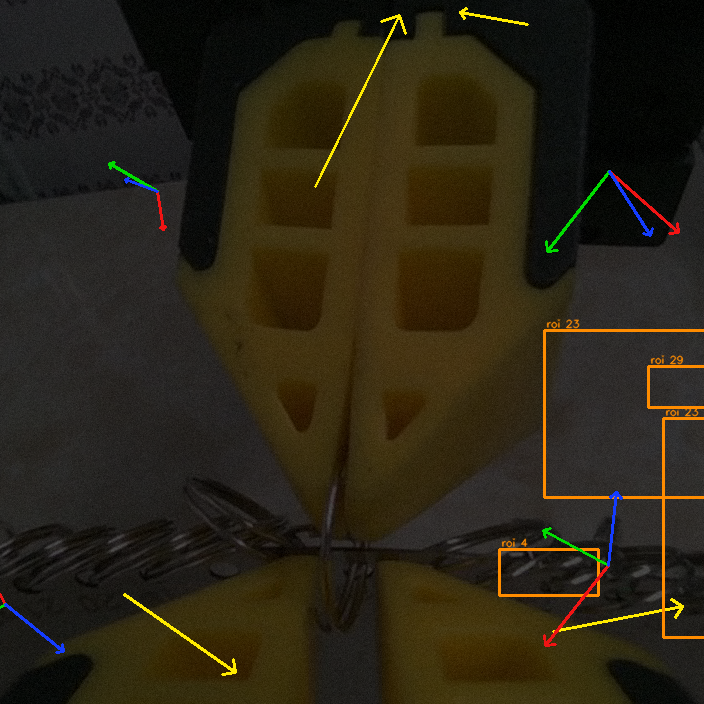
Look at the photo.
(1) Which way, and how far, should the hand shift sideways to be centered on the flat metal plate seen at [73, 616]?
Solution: left: 5.2 centimetres
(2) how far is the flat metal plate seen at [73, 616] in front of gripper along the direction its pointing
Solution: 1.9 centimetres
